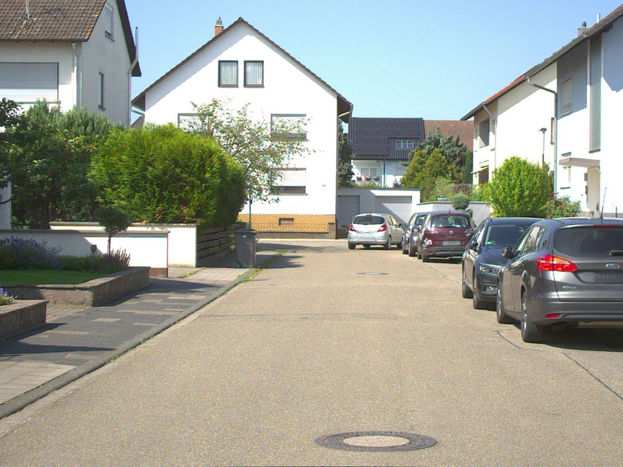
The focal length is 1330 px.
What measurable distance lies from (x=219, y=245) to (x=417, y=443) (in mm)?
30680

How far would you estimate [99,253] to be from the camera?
95.8 ft

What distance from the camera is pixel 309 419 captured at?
9.79 meters

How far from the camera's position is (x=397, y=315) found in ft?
64.5

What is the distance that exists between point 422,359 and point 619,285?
2.59 m

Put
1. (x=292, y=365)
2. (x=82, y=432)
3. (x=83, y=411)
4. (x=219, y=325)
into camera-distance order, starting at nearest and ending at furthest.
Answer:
(x=82, y=432)
(x=83, y=411)
(x=292, y=365)
(x=219, y=325)

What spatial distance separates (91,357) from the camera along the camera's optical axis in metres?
13.9

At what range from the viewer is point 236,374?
12567 mm

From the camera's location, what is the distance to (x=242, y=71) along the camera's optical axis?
230 ft

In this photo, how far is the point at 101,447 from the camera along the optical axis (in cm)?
879

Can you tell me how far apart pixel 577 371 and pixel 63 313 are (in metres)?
8.57

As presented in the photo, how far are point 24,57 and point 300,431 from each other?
39.0 metres

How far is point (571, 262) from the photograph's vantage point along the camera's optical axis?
1504 cm

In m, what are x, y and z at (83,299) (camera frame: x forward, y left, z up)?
(20.50, 3.51, -1.01)

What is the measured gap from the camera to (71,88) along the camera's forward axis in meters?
46.3

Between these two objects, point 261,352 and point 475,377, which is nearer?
point 475,377

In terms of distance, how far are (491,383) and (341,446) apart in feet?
12.0

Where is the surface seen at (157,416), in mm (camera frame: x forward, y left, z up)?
(10131, 1172, -1377)

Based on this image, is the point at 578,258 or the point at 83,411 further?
the point at 578,258

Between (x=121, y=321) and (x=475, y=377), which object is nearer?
(x=475, y=377)

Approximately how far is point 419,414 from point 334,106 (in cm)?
6024

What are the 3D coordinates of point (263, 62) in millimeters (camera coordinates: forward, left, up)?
(70061, 2552, 8942)

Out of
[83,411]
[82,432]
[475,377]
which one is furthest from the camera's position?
[475,377]
